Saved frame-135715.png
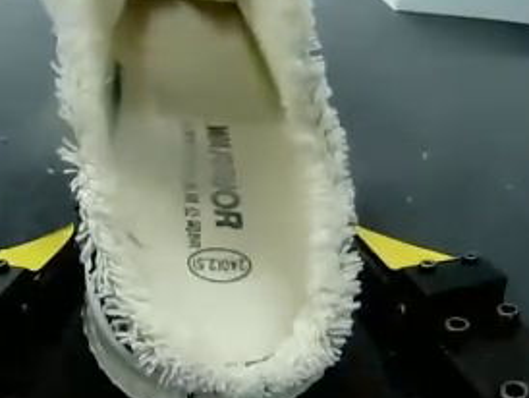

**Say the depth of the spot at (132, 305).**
It's roughly 8.9 cm from the lens.

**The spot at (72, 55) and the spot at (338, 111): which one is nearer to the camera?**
That's the spot at (72, 55).

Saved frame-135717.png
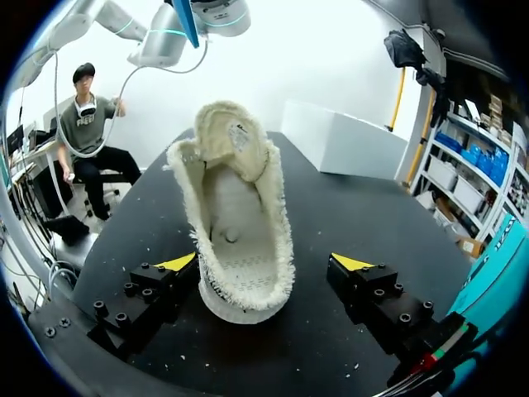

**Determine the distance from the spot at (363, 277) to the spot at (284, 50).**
It's about 165.0 cm.

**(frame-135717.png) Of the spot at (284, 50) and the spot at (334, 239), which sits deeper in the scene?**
The farther one is the spot at (284, 50).

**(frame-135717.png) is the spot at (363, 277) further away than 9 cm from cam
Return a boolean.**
False

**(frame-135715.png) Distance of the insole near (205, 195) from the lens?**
12.2 cm or so.

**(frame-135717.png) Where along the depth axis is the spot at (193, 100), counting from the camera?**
The camera is 123.7 cm from the spot at (193, 100).

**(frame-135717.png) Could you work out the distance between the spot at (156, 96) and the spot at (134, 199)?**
Roughly 147.5 cm in a straight line.

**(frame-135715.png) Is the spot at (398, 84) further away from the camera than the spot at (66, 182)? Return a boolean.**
True

